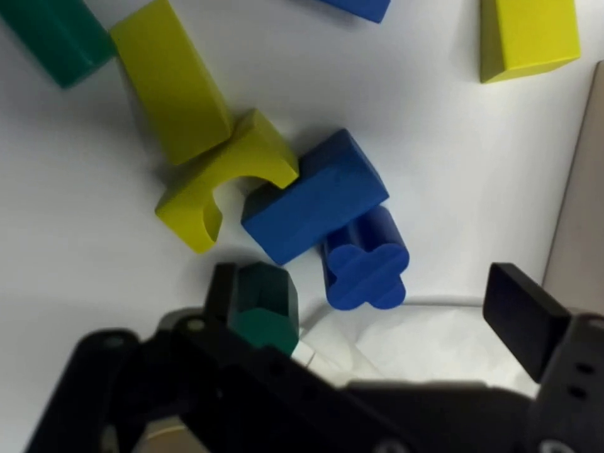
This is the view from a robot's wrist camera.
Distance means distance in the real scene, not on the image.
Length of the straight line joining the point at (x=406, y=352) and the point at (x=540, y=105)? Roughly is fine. Measured in 3D, the distance from the point at (x=406, y=352) to the point at (x=540, y=105) is 0.14 metres.
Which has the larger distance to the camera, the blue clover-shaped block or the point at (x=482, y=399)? Given the blue clover-shaped block and the point at (x=482, y=399), the farther one from the lens is the blue clover-shaped block.
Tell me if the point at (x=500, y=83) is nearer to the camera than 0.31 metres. yes
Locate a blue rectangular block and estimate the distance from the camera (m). (x=316, y=198), 0.19 metres
